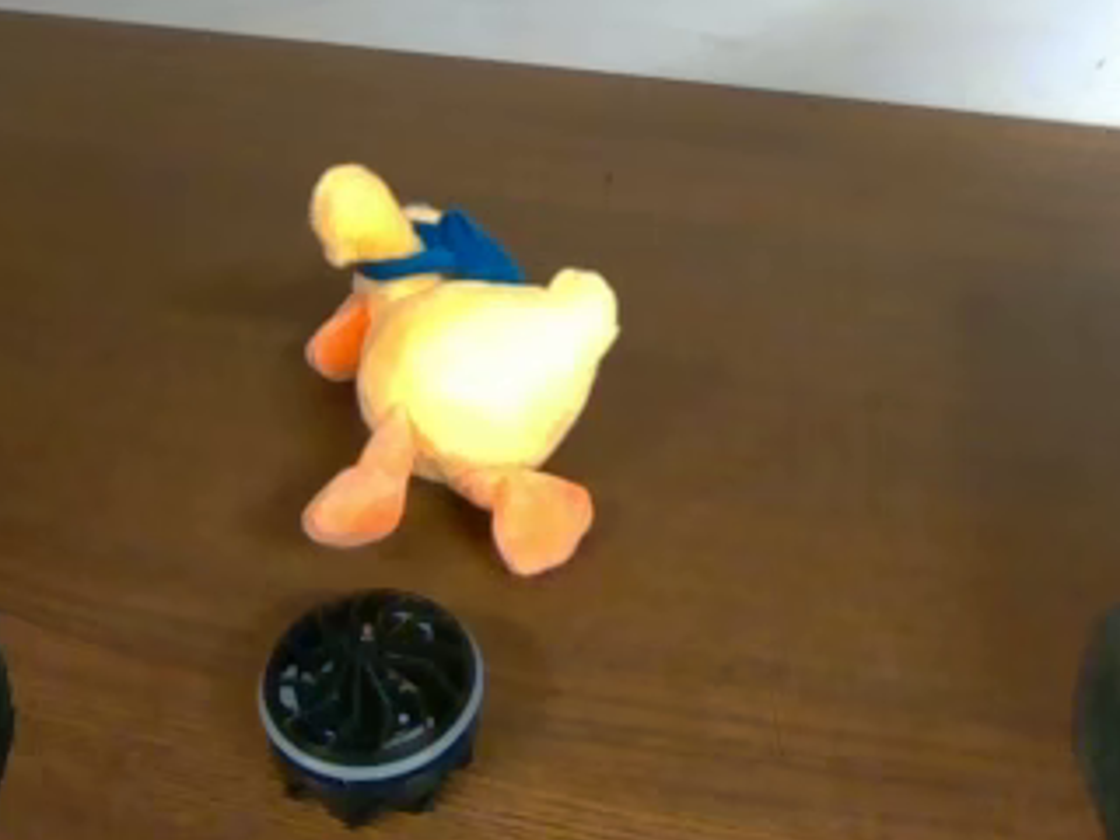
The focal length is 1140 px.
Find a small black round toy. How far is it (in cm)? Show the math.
Pixel: (372, 687)
Endpoints: (371, 593), (371, 817)
Size in the image = 817 - 593 = 224 px
Physical size ≈ 5.0 cm
Distance = focal length × physical size / size in the image = 1140 × 5.0 / 224 = 25.4 cm
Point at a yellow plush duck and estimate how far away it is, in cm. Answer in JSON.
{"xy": [463, 348], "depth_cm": 32.3}
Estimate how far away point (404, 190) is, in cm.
50.8
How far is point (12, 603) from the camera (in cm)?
30.9
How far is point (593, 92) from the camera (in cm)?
60.1
